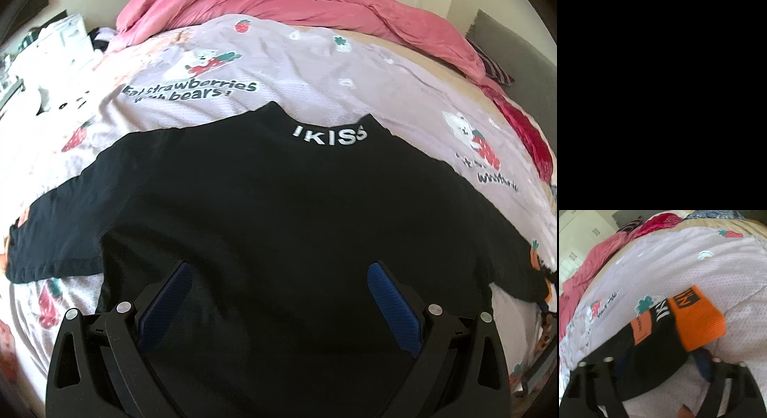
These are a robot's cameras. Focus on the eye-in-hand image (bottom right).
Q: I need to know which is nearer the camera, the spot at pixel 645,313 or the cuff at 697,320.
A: cuff at 697,320
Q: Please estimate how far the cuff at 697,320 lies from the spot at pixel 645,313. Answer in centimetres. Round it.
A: 9
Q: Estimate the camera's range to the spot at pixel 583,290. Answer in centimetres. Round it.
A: 71
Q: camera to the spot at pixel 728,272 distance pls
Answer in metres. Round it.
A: 0.12
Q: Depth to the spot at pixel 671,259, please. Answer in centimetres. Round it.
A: 19
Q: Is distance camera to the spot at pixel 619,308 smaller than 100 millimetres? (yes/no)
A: No.
